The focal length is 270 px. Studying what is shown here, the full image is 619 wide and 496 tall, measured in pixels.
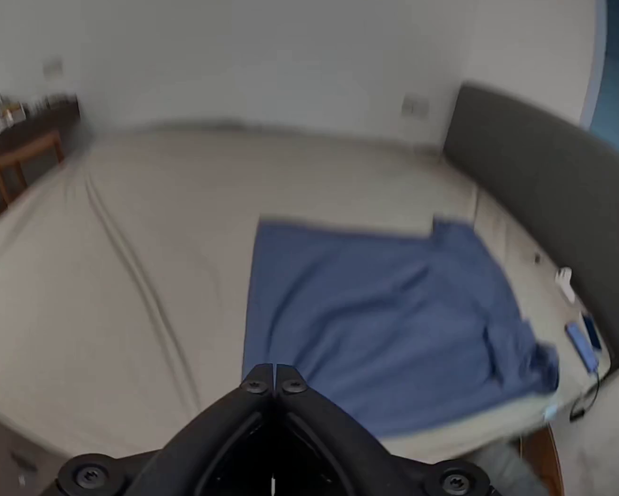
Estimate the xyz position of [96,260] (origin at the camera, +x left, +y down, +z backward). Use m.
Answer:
(0.450, 0.027, -0.449)

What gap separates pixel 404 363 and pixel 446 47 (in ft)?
5.349

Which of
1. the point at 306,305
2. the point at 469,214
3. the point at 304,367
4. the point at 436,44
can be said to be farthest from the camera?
the point at 436,44

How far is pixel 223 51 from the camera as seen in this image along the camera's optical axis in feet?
3.513

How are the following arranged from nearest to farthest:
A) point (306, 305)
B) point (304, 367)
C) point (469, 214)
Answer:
point (304, 367)
point (306, 305)
point (469, 214)

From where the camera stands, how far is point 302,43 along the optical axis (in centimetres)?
109.9

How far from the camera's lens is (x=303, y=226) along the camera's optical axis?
2.170 ft

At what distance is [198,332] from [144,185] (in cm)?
57.8

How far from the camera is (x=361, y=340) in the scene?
43.2 centimetres

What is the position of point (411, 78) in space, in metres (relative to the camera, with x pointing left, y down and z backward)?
(-0.595, -0.936, -1.255)

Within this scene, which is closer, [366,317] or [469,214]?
[366,317]

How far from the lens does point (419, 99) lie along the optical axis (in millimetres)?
1335

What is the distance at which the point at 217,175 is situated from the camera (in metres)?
0.823

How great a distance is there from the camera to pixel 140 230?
0.549 m

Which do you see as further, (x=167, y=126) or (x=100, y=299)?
(x=167, y=126)

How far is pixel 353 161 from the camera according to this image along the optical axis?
1.090 metres

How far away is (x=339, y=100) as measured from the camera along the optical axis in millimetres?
1318

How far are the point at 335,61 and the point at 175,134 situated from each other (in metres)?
0.899

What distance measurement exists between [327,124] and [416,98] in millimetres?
556

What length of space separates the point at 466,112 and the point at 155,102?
5.671 ft

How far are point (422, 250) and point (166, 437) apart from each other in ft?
2.201

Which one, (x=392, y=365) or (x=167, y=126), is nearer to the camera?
(x=392, y=365)

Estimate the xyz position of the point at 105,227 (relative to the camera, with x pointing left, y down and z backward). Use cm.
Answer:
(50.1, -5.2, -53.3)
